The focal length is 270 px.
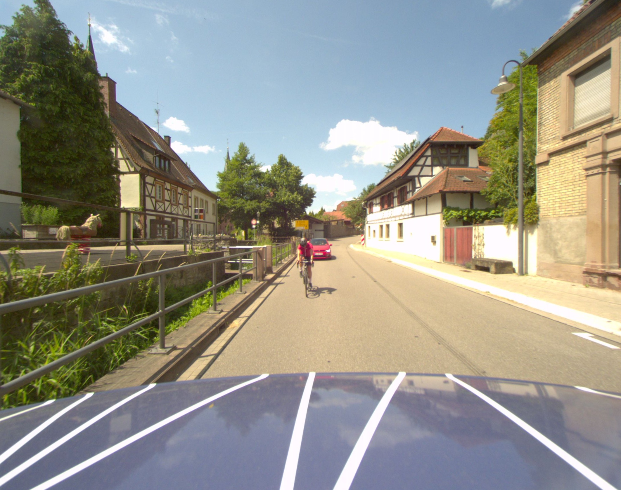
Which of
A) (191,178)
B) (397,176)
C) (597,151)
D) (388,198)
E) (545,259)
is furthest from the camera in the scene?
(191,178)

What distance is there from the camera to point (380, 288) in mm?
8363

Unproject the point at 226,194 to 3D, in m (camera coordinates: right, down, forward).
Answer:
(-12.26, -7.48, 39.10)

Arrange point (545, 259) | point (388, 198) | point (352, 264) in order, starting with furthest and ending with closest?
point (388, 198)
point (352, 264)
point (545, 259)

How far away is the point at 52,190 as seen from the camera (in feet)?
44.3

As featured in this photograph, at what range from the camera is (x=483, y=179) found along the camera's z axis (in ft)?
52.4

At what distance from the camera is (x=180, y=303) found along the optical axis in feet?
20.2

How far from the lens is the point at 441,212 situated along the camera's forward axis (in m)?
14.5

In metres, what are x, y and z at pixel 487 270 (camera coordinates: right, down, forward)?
(6.51, 0.91, 9.73)

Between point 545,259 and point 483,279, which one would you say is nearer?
point 545,259

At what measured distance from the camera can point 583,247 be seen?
706 cm

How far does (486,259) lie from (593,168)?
4.89 metres

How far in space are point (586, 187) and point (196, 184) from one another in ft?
94.0

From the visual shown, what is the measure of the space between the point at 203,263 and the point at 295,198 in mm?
35076

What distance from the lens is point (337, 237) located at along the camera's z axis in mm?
55419

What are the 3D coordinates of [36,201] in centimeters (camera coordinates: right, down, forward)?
(-1318, -210, 1288)

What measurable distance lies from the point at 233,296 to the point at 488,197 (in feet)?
41.3

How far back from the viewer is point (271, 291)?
8493 millimetres

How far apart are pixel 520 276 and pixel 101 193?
21.2m

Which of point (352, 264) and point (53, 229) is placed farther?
point (352, 264)

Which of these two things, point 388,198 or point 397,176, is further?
point 388,198

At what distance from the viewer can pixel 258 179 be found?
4132 centimetres

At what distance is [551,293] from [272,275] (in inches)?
346
